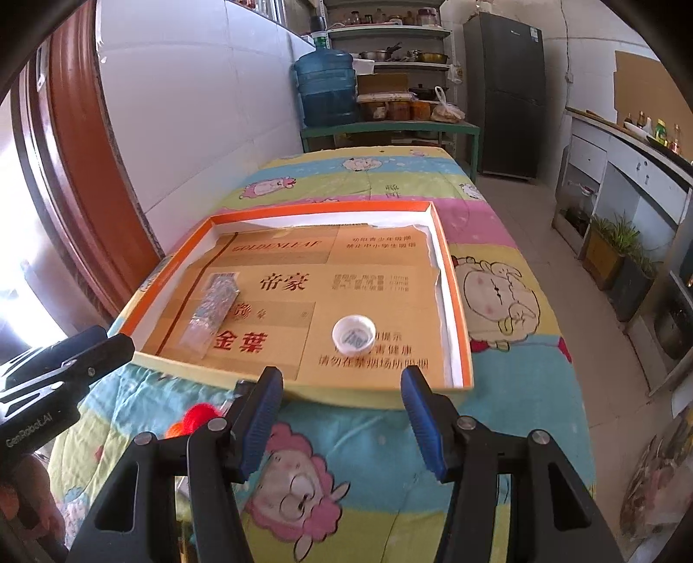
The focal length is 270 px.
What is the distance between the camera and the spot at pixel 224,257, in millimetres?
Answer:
~296 mm.
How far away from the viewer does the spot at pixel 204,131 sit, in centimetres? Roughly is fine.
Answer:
~41 cm.
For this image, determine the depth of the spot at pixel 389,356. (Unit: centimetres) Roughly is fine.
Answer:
~18 cm.
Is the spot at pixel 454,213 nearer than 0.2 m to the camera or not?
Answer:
No.
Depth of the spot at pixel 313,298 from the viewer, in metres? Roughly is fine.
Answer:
~0.23 m.
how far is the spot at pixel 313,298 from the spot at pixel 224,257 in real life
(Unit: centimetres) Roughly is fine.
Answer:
~15 cm.
